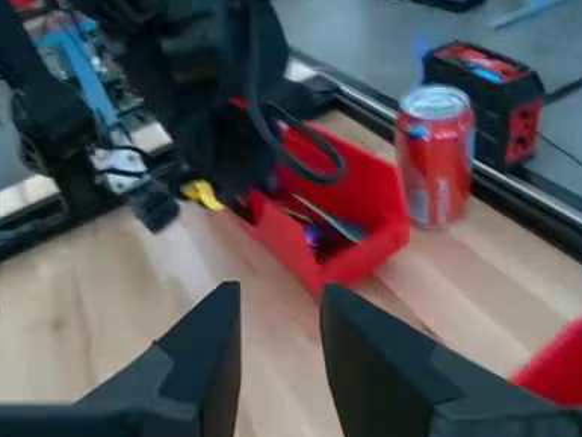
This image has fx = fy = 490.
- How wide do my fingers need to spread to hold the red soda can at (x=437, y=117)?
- 6.3 cm
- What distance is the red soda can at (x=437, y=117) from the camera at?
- 40.8 cm
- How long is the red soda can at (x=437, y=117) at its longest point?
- 13.2 cm
